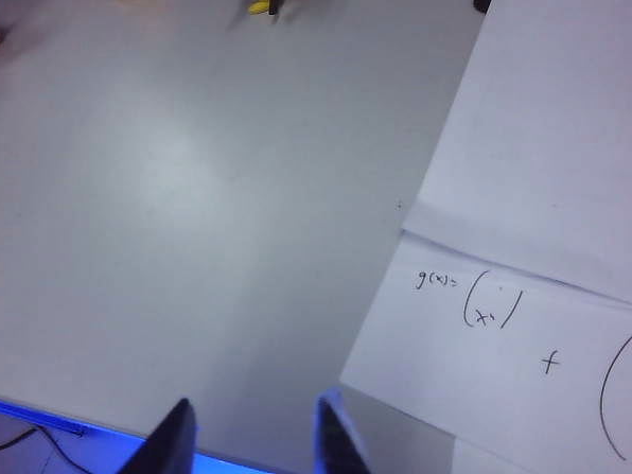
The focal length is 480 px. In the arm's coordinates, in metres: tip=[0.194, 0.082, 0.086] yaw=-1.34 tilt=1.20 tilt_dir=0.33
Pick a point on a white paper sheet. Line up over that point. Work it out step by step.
White paper sheet: pixel (526, 282)
Spot straight below the gripper: (327, 469)
Offset right in the picture ~ 0.072 m
Offset up in the picture ~ 0.056 m
Picture right, in the arm's axes = (cos(yaw), sin(yaw)) = (cos(-1.34), sin(-1.34)) = (0.229, -0.973)
Picture up, in the arm's axes = (-sin(yaw), cos(yaw)) = (0.973, 0.229)
Move = offset right * picture right + offset up * picture up = 0.072 * (0.229, -0.973) + 0.056 * (0.973, 0.229) = (0.071, -0.057) m
Target = tip + move = (0.194, 0.082) + (0.071, -0.057) = (0.265, 0.025) m
Distance to move = sqrt(0.071**2 + (-0.057)**2) = 0.091 m
Lined up before the move (within 0.02 m)? 0.091 >= 0.02, so no
